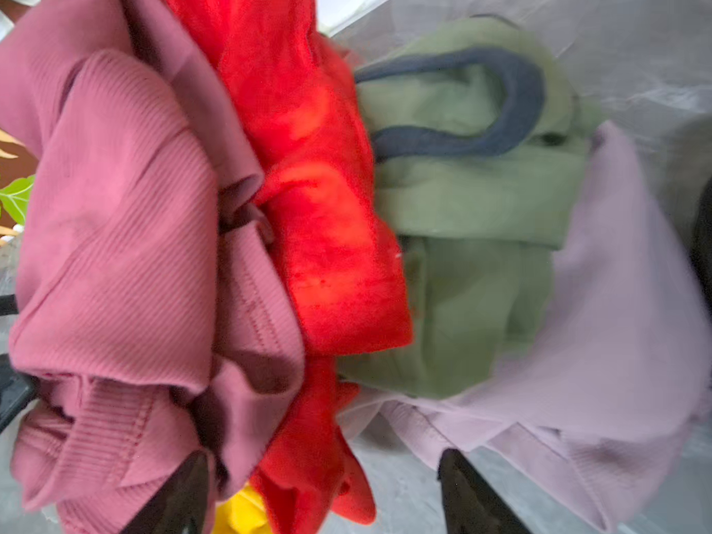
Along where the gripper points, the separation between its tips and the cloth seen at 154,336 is 0.9 in.
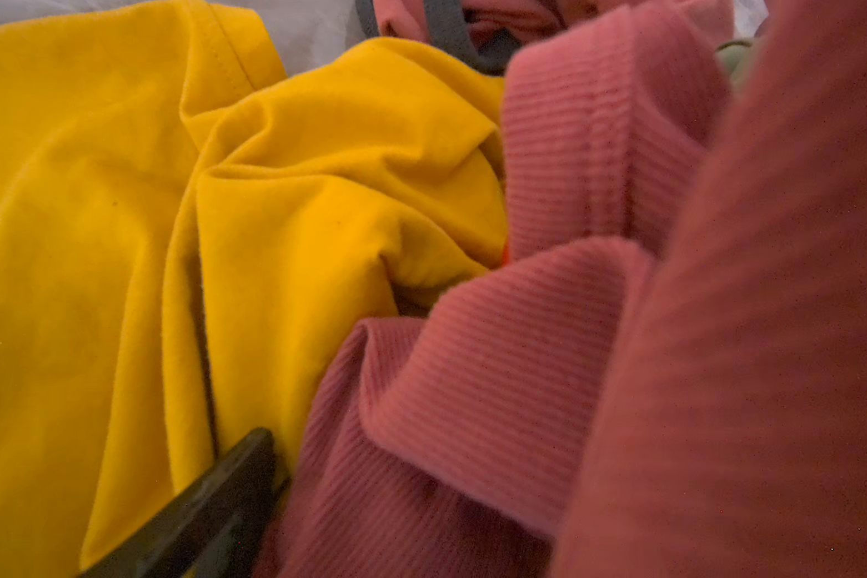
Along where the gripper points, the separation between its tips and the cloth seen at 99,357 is 0.8 in.
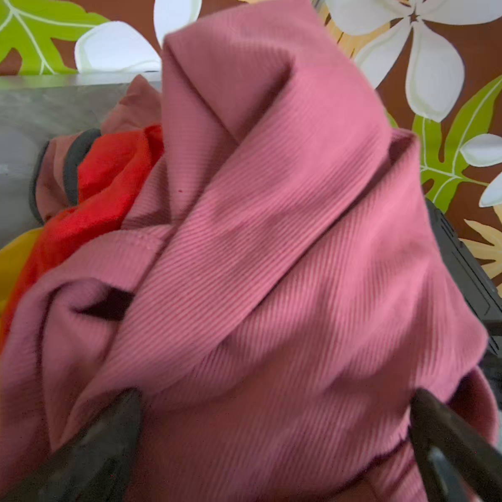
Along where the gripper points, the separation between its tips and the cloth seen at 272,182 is 1.0 in.
